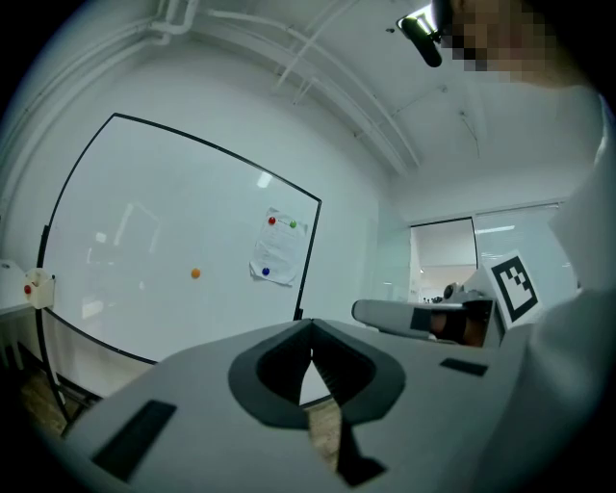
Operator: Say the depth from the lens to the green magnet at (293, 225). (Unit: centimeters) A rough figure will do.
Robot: About 67 centimeters.
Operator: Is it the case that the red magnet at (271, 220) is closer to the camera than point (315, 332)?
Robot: No
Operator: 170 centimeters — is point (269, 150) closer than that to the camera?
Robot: Yes
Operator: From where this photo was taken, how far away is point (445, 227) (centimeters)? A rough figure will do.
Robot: Looks like 199 centimeters.
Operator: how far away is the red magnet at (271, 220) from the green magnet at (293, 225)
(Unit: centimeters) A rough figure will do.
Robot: That's roughly 10 centimeters.
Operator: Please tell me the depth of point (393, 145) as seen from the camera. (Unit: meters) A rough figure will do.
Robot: It's roughly 1.93 meters from the lens.
